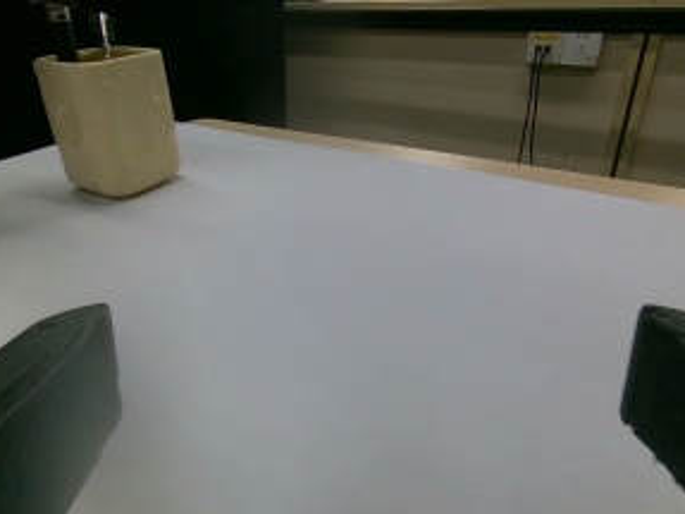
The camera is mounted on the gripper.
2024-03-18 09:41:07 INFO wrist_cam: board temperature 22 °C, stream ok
Q: From this photo, how wide is the cup at (108, 118)?
A: 9.8 centimeters
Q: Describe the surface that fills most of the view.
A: It is a smooth, pale white-grey tabletop with a light wood-coloured edge.
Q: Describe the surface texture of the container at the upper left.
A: It looks smooth and slightly glossy, with faint rounded dimples on its side.
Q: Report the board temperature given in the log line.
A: 22 °C
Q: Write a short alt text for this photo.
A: A cream-coloured holder stands near the far left of a mostly empty pale table, seen between two dark gripper fingers.
